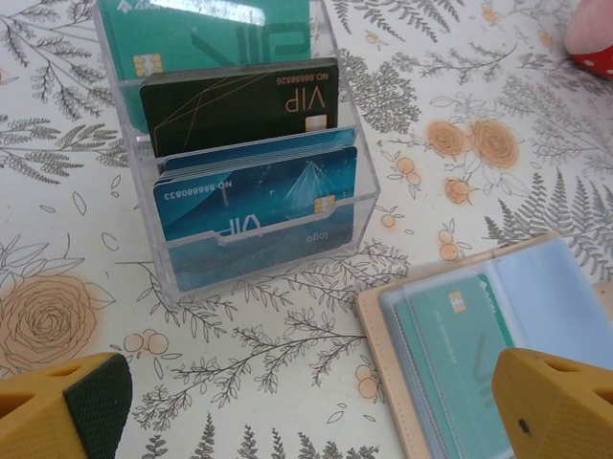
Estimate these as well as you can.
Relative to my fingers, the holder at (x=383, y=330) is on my right.
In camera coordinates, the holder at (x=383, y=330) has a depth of 20 cm.
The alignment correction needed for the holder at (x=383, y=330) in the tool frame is 4 cm to the right and 6 cm down.
